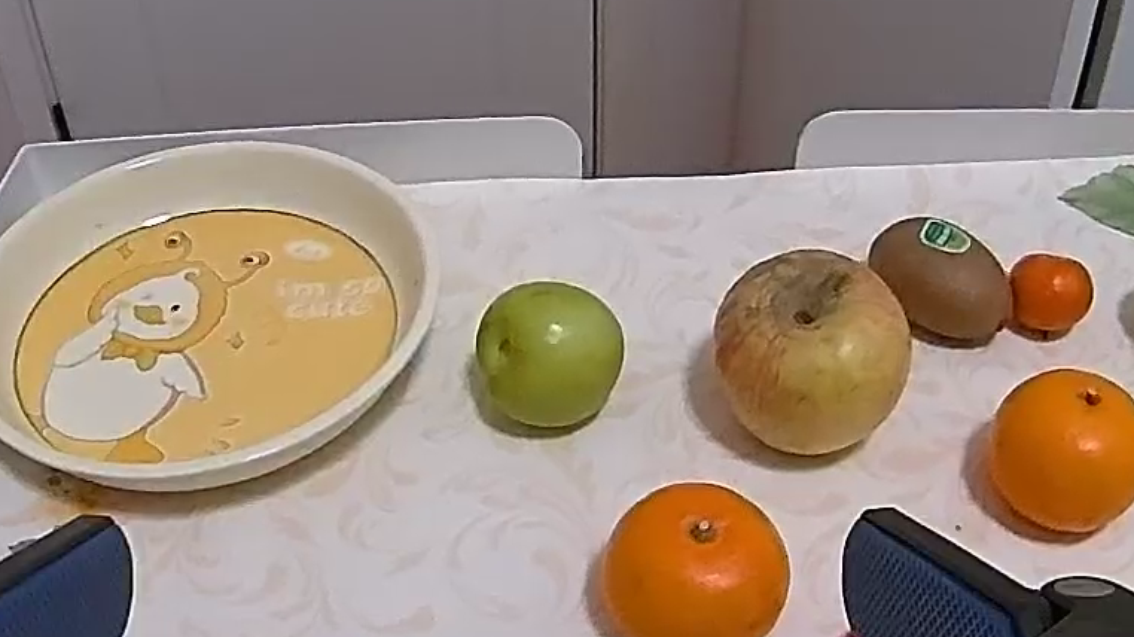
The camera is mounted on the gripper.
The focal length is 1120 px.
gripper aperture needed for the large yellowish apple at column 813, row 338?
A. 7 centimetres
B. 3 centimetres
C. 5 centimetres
A
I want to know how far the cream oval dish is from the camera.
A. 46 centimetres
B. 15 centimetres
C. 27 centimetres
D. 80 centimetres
A
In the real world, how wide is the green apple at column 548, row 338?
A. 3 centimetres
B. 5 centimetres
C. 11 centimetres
B
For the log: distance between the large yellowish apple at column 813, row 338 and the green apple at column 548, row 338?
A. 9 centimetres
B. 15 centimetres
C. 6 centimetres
A
